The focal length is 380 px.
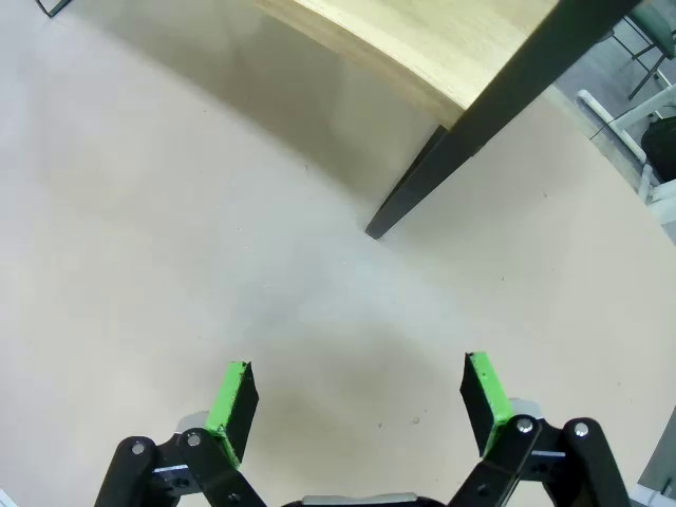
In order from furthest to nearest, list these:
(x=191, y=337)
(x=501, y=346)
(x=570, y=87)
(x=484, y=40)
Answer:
(x=570, y=87) → (x=501, y=346) → (x=191, y=337) → (x=484, y=40)

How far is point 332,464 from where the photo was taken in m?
0.241

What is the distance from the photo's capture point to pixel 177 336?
24.0cm

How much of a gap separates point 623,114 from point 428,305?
61.95 inches

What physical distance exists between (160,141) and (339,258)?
16.2cm

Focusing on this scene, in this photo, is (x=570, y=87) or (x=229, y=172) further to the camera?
(x=570, y=87)

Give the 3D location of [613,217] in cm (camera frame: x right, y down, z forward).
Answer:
(26.1, -4.3, 29.4)

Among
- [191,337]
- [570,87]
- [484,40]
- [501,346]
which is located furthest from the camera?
[570,87]

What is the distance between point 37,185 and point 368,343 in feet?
0.964

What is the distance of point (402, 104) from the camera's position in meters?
0.282

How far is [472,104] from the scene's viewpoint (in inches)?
3.89

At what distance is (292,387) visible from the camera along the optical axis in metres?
0.245

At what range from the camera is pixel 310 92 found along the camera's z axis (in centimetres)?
27.3

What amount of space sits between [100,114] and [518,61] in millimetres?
305

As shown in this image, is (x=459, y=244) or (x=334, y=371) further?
(x=459, y=244)

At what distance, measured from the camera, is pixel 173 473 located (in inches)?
3.29

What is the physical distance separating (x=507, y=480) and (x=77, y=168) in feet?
1.071

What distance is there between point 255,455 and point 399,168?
0.231 meters

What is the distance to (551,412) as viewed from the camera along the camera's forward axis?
0.264 metres

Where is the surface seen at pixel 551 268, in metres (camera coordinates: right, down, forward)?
(0.175, 0.006, 0.278)

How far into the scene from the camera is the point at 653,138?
3.907ft

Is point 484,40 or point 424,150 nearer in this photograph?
point 484,40

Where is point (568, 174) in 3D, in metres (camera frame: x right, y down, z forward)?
(0.207, -0.078, 0.293)
